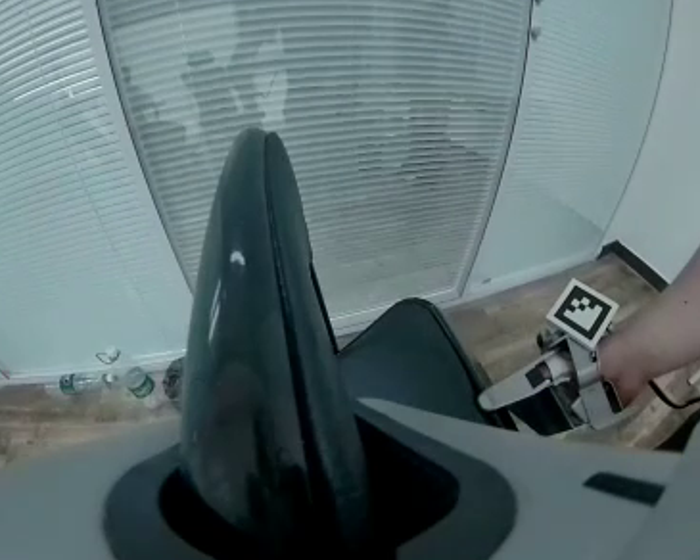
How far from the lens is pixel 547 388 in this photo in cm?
29.6

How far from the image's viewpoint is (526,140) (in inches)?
36.68

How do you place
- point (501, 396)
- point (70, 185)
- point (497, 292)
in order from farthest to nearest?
point (497, 292)
point (70, 185)
point (501, 396)

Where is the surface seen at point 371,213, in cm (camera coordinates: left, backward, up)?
(-7.1, -93.0, 21.4)

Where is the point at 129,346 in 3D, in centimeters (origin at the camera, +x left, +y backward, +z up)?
(83.8, -91.5, -27.0)

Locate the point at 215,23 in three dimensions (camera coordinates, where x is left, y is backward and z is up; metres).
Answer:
(0.273, -0.449, 0.556)

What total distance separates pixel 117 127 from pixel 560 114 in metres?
1.433

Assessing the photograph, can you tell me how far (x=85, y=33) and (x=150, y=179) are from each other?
0.382 m

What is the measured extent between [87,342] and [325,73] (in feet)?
4.030

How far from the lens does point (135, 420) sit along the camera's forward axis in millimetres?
865

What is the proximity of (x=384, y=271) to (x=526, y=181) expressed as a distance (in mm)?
685

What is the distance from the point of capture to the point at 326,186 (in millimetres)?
811

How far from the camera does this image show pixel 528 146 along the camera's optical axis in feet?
3.121

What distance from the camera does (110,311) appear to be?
788 mm

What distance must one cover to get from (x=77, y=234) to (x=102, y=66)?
466 mm

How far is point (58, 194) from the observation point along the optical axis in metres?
0.512

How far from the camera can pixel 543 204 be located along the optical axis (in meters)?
1.188

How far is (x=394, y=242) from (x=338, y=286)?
0.264 m

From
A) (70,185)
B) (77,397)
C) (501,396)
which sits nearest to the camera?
(501,396)

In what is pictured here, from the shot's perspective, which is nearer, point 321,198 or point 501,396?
point 501,396

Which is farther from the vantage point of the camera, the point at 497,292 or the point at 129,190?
the point at 497,292

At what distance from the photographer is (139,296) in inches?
31.19

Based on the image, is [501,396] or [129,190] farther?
[129,190]
